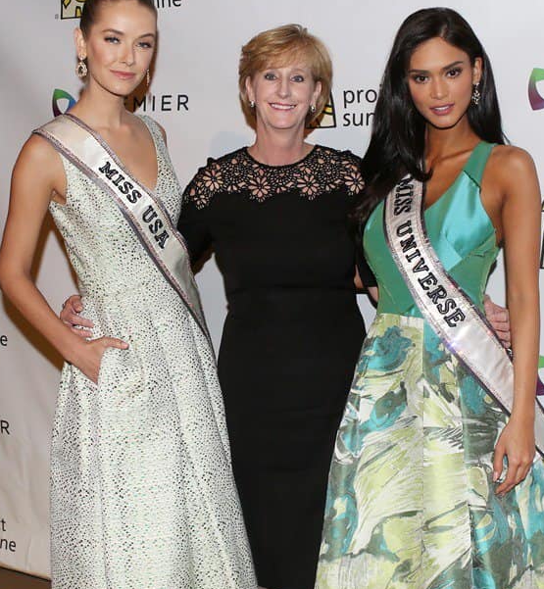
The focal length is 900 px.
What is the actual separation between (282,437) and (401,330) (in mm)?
374

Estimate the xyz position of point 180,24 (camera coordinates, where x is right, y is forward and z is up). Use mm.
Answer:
(-247, 2463, 733)

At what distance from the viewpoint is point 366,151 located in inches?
84.1

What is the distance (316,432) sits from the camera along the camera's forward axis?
193 centimetres

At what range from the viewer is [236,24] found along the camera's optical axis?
2.38 metres

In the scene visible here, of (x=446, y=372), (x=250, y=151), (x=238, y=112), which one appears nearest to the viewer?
(x=446, y=372)

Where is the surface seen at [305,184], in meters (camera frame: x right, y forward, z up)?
(0.07, 1.92, 0.23)

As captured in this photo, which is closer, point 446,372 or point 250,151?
point 446,372

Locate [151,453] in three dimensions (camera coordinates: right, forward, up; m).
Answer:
(-0.24, 1.80, -0.32)

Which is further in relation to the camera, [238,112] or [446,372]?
[238,112]

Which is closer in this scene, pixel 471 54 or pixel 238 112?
pixel 471 54

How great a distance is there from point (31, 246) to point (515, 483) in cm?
105

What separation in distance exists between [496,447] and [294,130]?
0.80 meters

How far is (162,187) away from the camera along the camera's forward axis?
189cm

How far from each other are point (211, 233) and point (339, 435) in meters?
0.55

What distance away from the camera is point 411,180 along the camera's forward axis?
1822mm

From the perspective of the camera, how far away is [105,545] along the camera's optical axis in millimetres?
1786

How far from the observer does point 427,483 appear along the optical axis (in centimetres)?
166

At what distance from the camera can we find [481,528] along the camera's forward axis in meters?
1.62

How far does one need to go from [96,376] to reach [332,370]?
50 centimetres

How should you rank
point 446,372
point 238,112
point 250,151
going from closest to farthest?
1. point 446,372
2. point 250,151
3. point 238,112

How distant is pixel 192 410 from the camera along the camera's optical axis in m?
1.85

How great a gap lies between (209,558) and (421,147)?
0.96 metres
